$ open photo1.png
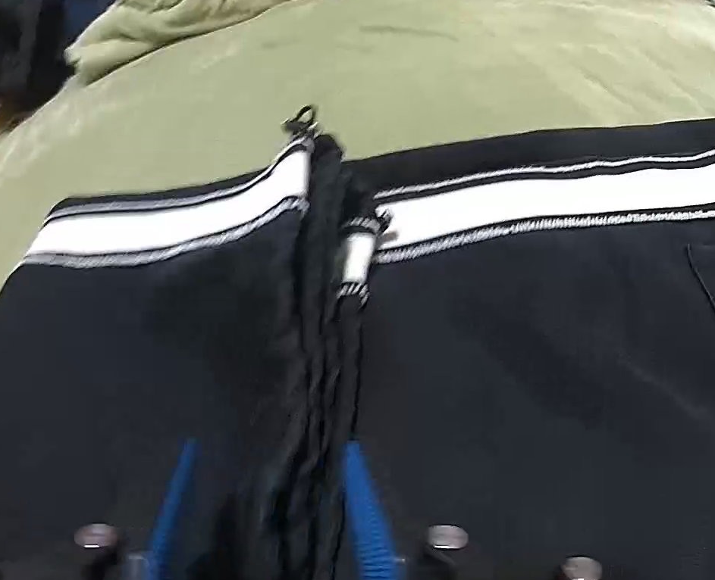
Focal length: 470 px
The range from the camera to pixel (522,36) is 38.3 cm.
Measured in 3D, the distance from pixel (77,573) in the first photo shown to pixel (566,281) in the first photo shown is 19.2 cm.
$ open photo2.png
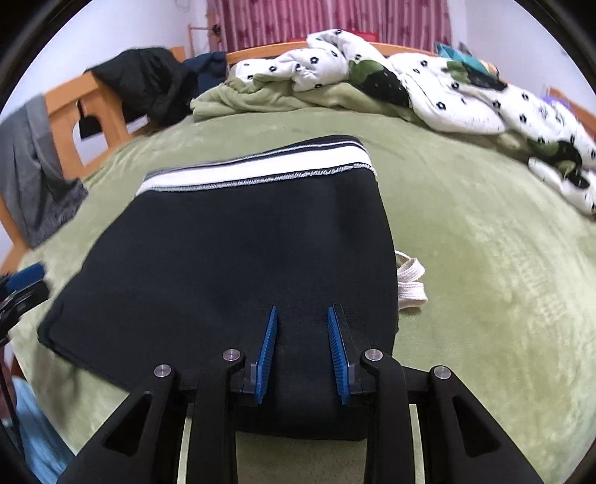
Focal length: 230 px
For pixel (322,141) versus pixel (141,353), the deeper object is pixel (322,141).
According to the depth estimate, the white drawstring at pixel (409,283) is 15.4 cm from the camera.
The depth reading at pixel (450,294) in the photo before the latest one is 19.4 cm.
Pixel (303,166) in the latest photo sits 18.9 cm from the camera.
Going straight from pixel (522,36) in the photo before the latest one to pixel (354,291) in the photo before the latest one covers 34.7 cm.
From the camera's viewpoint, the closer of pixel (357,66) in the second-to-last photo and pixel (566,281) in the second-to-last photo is pixel (566,281) in the second-to-last photo.
